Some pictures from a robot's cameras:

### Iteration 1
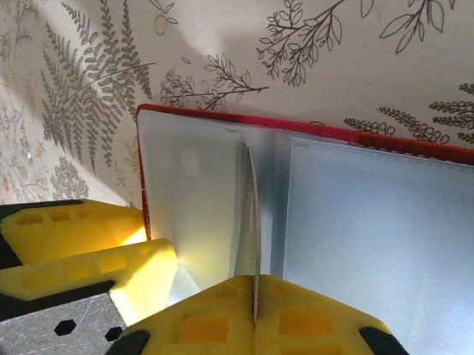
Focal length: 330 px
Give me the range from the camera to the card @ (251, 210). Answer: Around 112 mm

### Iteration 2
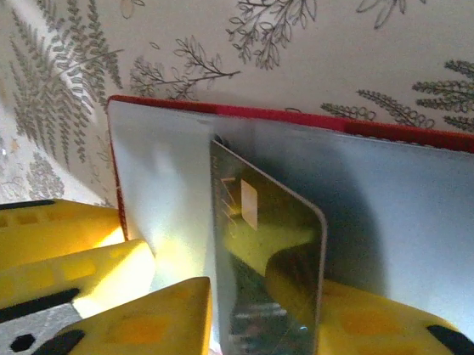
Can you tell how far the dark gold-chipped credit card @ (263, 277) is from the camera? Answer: Around 86 mm
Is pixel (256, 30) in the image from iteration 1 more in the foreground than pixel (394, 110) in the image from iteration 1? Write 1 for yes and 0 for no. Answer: 0

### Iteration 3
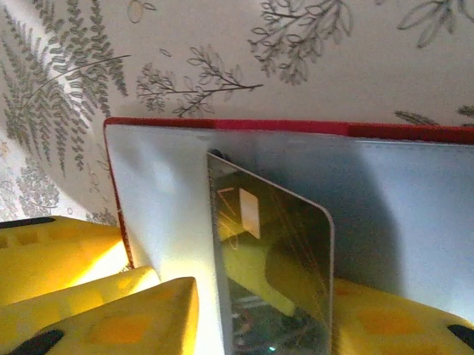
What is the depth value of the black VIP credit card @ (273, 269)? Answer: Around 88 mm
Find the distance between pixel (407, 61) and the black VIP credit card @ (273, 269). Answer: Around 60 mm
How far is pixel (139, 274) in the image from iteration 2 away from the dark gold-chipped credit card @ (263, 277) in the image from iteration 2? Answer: Around 66 mm

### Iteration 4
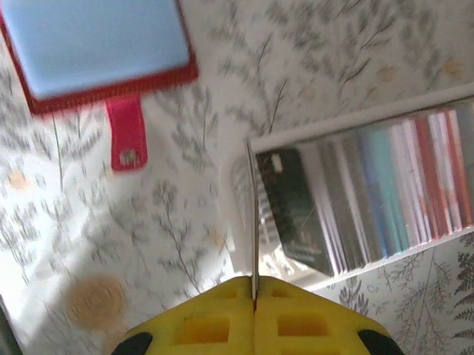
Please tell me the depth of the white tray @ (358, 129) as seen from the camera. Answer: Around 200 mm
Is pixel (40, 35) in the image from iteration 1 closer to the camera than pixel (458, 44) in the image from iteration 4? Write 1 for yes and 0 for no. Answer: 1
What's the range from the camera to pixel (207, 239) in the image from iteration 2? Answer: Around 117 mm

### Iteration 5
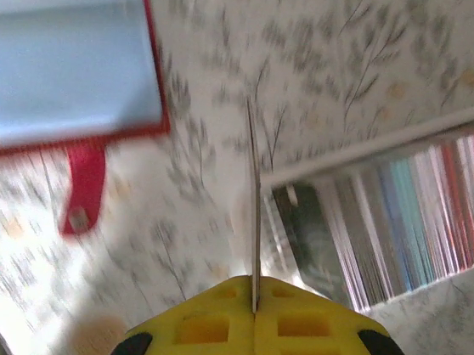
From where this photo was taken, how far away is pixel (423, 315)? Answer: Around 272 mm
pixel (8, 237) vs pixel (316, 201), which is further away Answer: Pixel (8, 237)
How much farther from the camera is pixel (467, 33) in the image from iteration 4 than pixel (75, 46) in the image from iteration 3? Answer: 112 mm
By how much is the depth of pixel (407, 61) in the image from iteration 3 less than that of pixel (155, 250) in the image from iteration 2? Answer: 74 mm

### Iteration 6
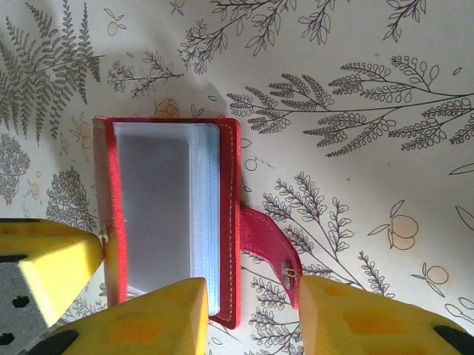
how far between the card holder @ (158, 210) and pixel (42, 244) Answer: Around 56 mm
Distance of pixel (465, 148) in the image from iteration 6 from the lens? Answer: Around 108 mm
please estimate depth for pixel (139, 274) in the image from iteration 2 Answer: Around 133 mm
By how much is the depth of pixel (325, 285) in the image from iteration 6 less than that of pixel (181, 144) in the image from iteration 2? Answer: 30 mm
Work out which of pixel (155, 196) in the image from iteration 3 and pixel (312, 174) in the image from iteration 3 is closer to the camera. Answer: Pixel (312, 174) in the image from iteration 3
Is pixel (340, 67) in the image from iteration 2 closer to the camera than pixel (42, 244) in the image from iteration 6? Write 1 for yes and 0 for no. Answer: 1
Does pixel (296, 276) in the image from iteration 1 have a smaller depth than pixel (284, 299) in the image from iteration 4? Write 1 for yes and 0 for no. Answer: 0
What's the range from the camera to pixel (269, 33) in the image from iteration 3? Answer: Around 88 mm
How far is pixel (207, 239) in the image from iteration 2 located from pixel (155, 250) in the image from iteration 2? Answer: Around 36 mm
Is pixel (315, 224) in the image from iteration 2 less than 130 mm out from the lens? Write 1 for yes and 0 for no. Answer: 1
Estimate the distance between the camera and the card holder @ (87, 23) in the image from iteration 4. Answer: Around 196 mm
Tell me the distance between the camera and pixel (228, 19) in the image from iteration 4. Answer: Around 222 mm
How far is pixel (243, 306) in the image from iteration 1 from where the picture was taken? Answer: Around 74 mm
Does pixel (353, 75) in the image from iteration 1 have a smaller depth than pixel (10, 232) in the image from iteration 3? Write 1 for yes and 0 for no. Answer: 1
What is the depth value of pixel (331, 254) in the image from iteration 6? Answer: Around 139 mm
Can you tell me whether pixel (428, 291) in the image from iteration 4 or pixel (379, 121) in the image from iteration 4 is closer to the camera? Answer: Pixel (379, 121) in the image from iteration 4
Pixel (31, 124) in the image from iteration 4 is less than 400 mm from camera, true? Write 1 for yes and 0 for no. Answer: 1
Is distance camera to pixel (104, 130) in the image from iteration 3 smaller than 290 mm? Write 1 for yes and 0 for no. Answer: 1
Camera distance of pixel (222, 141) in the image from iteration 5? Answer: Around 219 mm
